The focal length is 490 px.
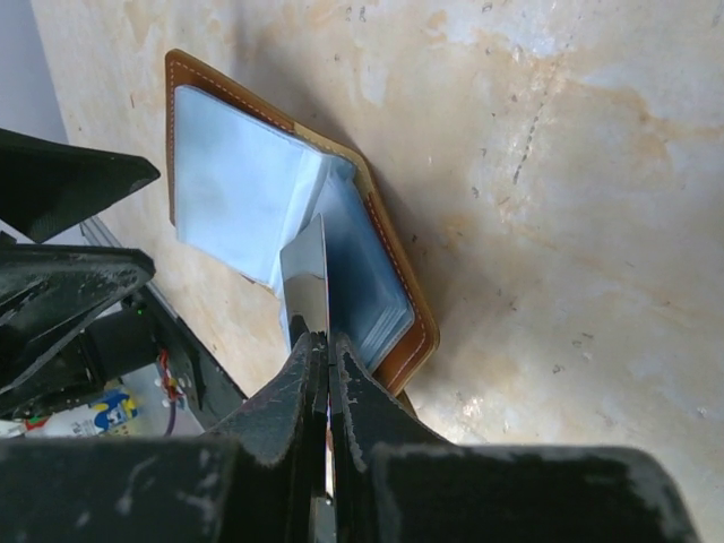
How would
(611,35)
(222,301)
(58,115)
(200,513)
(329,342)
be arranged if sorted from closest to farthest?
(200,513) → (611,35) → (329,342) → (222,301) → (58,115)

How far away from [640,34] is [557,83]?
1.9 cm

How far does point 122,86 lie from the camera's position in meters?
0.355

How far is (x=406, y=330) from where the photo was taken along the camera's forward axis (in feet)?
0.483

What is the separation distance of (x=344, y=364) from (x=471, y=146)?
0.071 meters

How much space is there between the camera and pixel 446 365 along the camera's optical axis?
178 millimetres

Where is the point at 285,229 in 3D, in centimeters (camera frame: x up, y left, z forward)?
(1.5, 2.7, 17.4)

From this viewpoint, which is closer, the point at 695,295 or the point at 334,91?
the point at 695,295

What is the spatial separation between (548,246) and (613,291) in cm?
1.9

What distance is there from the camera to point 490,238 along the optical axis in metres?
0.144

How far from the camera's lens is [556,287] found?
0.436ft

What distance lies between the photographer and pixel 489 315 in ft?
0.506

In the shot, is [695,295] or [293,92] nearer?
[695,295]

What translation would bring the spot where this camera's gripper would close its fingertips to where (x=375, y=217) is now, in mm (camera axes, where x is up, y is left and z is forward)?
(40, -15, 18)

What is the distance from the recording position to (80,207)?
0.223 metres

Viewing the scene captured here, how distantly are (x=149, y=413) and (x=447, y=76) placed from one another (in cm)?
74.0

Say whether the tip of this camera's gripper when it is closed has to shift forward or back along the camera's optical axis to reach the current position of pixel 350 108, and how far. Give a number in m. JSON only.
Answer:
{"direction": "forward", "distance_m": 0.024}

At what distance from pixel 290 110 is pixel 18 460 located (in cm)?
18.7

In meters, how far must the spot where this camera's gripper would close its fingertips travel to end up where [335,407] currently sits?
0.058

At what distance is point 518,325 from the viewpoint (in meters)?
0.147

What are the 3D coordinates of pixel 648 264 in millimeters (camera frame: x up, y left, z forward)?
(2, -65, 112)

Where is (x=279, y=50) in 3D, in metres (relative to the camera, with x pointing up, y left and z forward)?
(0.088, 0.033, 0.193)

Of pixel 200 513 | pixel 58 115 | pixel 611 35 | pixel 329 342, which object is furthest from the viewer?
pixel 58 115

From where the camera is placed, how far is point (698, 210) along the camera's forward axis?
4.01 inches

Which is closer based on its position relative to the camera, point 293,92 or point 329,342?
point 329,342

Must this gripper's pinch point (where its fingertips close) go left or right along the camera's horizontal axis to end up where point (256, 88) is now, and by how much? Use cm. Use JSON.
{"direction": "left", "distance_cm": 3.7}

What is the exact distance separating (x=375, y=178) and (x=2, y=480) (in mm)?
154
